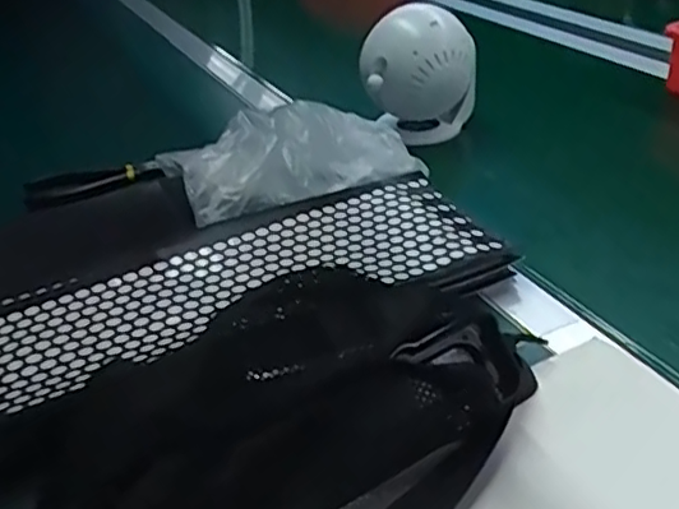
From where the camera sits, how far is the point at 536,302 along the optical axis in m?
0.564

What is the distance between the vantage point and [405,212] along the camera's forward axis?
56.7 cm

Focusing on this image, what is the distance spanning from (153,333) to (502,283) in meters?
0.253

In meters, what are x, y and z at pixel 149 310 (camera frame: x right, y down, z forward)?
(-0.126, 0.037, 0.485)

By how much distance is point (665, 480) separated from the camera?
1.253 ft

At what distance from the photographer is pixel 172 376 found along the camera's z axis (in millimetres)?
417

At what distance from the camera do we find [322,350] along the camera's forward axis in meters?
0.399

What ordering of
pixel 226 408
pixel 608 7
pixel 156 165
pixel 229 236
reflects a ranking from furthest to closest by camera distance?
pixel 608 7 → pixel 156 165 → pixel 229 236 → pixel 226 408

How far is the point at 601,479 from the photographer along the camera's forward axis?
1.251ft

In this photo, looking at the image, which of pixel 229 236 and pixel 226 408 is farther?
pixel 229 236

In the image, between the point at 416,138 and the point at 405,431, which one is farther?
the point at 416,138

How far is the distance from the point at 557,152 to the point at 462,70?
0.410 feet

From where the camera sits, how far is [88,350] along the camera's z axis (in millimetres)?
454

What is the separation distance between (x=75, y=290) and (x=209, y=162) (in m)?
0.150

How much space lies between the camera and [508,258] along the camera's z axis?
528 mm

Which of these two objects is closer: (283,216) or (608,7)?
(283,216)

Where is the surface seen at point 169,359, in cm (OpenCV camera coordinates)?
(-9.5, 5.8, 40.8)

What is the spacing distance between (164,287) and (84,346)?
0.230ft

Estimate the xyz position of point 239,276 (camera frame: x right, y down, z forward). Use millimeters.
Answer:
(-71, 15, 516)

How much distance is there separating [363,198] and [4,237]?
0.386 m

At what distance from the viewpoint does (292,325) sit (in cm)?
41.7

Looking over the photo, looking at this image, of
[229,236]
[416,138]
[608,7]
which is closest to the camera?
[229,236]

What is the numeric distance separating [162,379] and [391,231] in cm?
21.2
